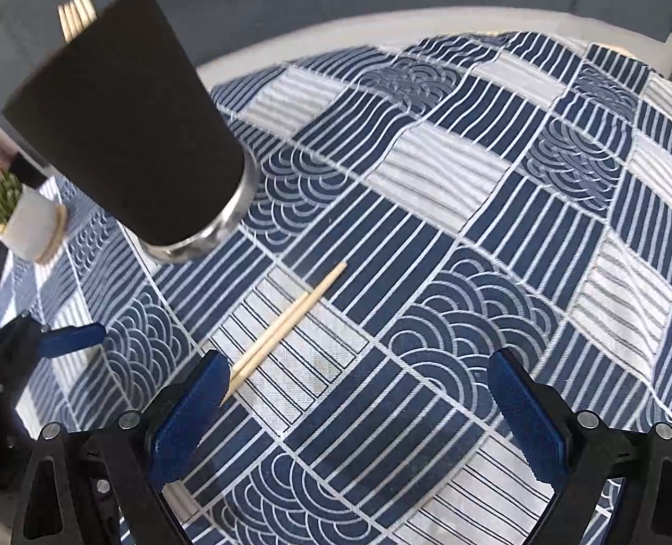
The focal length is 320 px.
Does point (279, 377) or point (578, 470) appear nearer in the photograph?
point (578, 470)

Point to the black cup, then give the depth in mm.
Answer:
[126,135], 125 mm

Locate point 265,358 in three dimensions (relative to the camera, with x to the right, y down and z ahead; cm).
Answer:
(-4.0, 4.8, 17.2)

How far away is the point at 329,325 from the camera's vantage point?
0.564 ft

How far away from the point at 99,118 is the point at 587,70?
41.0 centimetres

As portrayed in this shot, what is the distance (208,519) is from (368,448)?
0.112 m

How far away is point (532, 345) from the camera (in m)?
0.142

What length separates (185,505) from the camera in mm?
145

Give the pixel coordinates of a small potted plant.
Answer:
(24, 216)

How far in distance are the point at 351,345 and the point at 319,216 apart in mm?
84

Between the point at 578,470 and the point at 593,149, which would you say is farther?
the point at 593,149

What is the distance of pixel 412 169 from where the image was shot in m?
0.199

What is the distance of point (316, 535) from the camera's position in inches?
5.02

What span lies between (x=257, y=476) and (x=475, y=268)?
16.8 centimetres

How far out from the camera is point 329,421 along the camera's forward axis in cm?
15.2

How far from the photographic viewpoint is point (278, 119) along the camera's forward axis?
0.821ft

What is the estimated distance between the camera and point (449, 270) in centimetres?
16.9

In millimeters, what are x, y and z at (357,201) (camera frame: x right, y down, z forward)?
(13, -45, 199)

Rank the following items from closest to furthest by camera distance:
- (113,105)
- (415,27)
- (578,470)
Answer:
1. (578,470)
2. (113,105)
3. (415,27)

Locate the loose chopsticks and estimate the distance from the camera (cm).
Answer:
(287, 330), 17.6 cm
